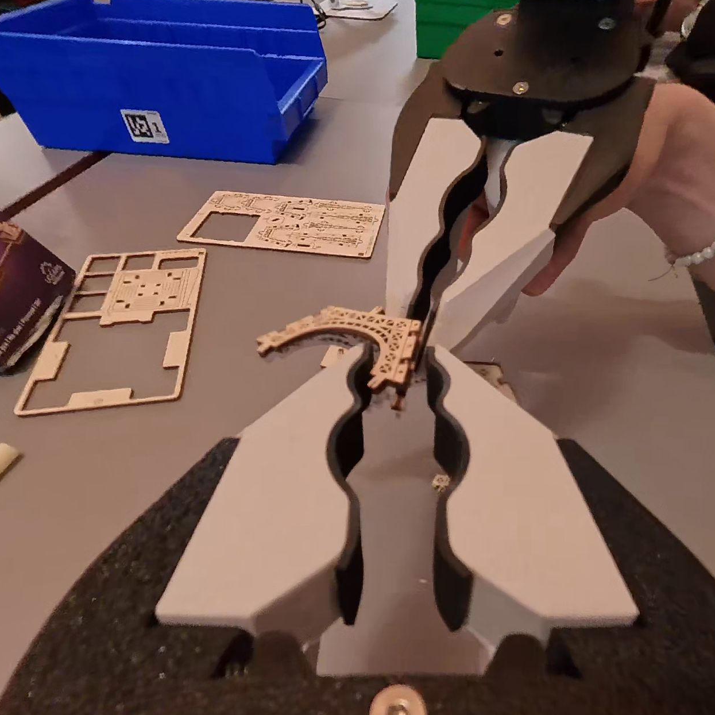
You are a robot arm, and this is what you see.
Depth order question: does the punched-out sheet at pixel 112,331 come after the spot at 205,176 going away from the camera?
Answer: no
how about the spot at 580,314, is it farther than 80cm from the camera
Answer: no
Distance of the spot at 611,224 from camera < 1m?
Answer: yes
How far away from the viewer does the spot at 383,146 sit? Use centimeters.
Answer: 55.9cm
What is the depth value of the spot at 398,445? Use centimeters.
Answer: 25.4cm
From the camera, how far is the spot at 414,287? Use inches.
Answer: 6.3in
